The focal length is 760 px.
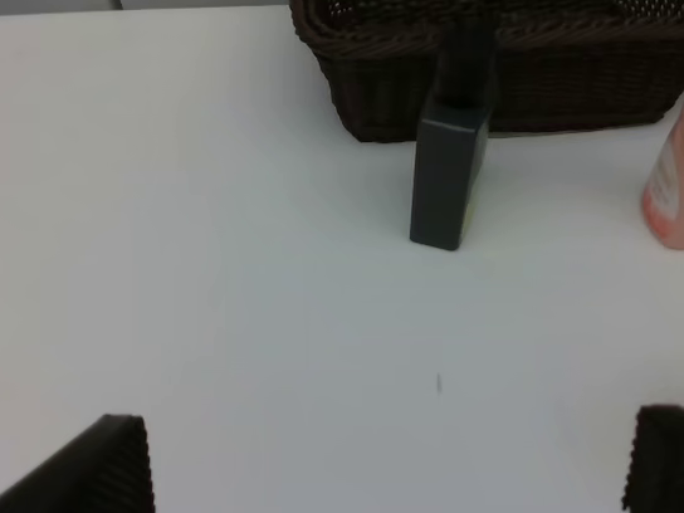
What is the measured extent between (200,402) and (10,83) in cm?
32.3

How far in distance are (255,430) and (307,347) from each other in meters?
0.057

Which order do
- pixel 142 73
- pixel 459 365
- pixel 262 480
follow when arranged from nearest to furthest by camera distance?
pixel 262 480 → pixel 459 365 → pixel 142 73

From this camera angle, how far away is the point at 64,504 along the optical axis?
0.089 meters

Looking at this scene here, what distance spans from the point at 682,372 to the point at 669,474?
359 mm

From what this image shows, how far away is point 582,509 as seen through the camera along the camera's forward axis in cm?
37.9

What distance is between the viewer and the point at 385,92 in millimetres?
498

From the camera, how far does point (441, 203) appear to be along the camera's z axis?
449mm

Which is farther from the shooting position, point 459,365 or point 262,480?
point 459,365

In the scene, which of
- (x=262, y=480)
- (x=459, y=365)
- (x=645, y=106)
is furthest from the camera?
(x=645, y=106)

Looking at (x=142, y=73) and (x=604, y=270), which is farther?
(x=142, y=73)

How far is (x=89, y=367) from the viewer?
0.433m

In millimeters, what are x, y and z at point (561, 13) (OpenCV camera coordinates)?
(182, -202, 631)

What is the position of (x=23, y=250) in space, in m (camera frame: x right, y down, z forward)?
(-0.199, -0.004, 0.486)

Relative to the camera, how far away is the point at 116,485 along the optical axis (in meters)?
0.101

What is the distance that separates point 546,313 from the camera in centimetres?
45.3

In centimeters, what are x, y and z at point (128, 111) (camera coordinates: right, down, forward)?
(-15.7, -10.7, 57.0)

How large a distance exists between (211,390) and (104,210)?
0.519ft

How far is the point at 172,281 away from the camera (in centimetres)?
47.1

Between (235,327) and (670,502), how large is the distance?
36.3 cm

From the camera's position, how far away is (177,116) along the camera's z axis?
1.859 ft

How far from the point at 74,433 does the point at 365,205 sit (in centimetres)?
22.4

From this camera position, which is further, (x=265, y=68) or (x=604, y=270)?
(x=265, y=68)
